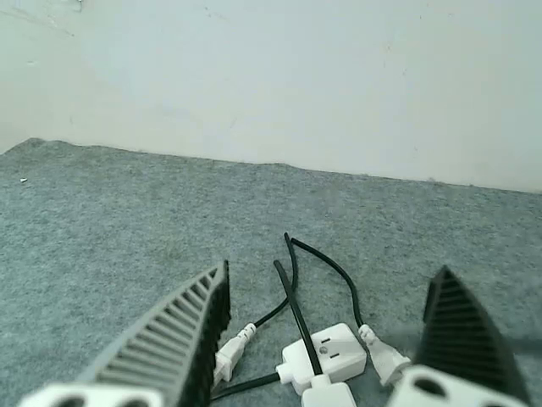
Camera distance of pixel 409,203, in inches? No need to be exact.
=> about 20in
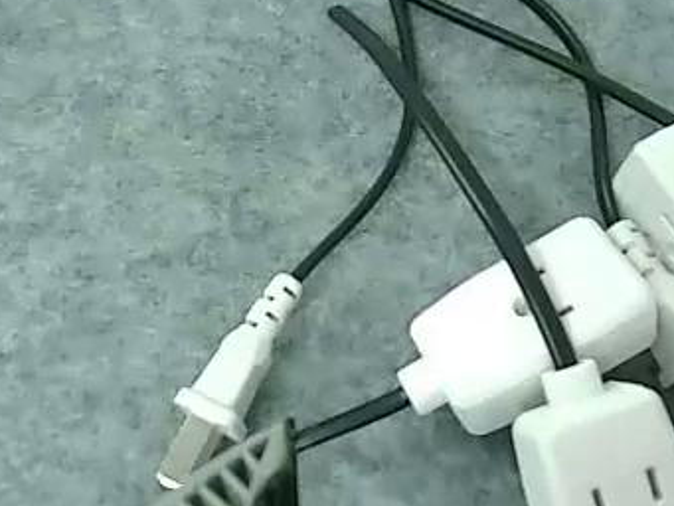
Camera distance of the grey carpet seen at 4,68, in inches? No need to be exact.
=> about 9in
